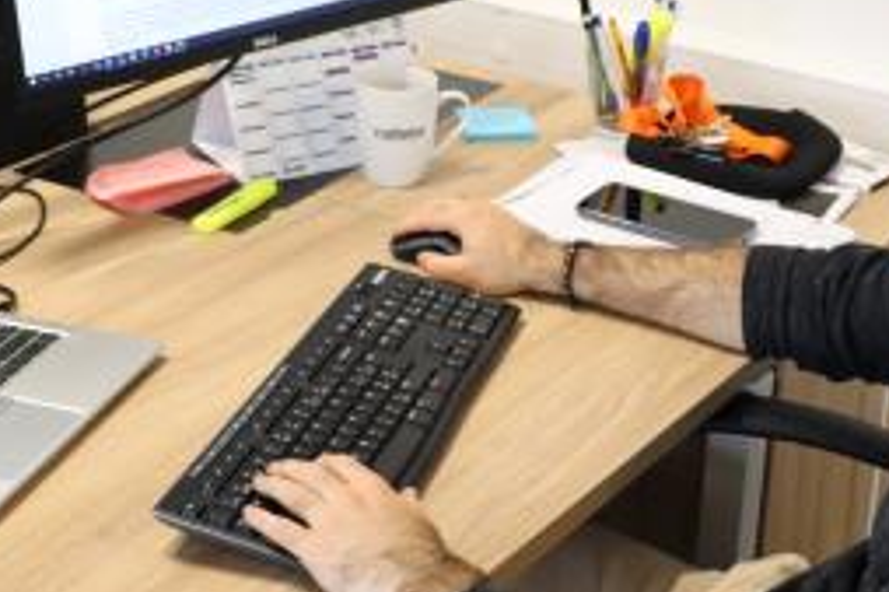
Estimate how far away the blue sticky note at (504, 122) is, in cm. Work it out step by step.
Edge pixels: (460, 122), (536, 123)
Actual size parallel to the image plane: about 8.9 cm
Apparent size = sqrt((536 - 460)^2 + (123 - 122)^2) = 76 px
Focal length: about 1660 px
Distance from the camera = focal length * actual size / apparent size = 1660 * 8.9 / 76 = 194.4 cm
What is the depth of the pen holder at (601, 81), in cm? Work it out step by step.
Edge pixels: (590, 24), (611, 128)
Actual size parallel to the image plane: about 12.5 cm
Apparent size = sqrt((611 - 590)^2 + (128 - 24)^2) = 106 px
Distance from the camera = focal length * actual size / apparent size = 1660 * 12.5 / 106 = 195.8 cm
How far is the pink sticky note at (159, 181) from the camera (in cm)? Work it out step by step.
Edge pixels: (93, 200), (221, 167)
Actual size parallel to the image plane: about 13.8 cm
Apparent size = sqrt((221 - 93)^2 + (200 - 167)^2) = 132 px
Distance from the camera = focal length * actual size / apparent size = 1660 * 13.8 / 132 = 173.5 cm
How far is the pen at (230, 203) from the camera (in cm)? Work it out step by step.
Edge pixels: (199, 232), (275, 179)
Actual size parallel to the image plane: about 9.5 cm
Apparent size = sqrt((275 - 199)^2 + (232 - 179)^2) = 93 px
Distance from the camera = focal length * actual size / apparent size = 1660 * 9.5 / 93 = 169.6 cm
